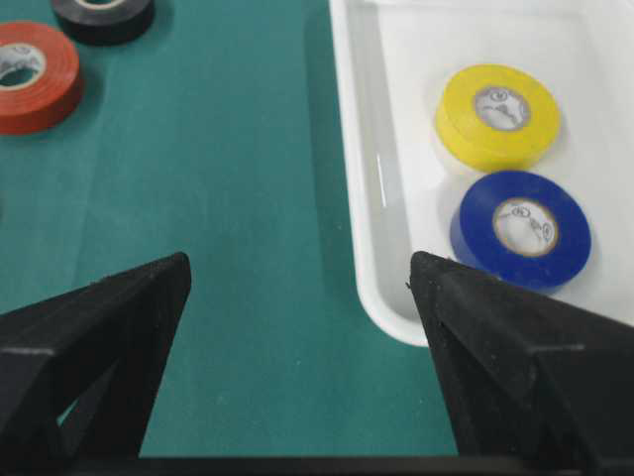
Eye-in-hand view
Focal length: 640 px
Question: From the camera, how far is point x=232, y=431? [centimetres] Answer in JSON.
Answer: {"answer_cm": 30.2}

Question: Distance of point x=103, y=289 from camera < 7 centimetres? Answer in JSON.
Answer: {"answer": false}

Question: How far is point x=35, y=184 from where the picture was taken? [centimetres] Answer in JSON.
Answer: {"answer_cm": 35.5}

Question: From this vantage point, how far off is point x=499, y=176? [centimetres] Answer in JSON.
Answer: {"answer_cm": 36.8}

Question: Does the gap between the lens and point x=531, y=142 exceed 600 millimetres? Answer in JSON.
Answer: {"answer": false}

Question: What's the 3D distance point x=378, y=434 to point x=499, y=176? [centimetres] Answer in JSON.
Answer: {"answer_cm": 16.2}

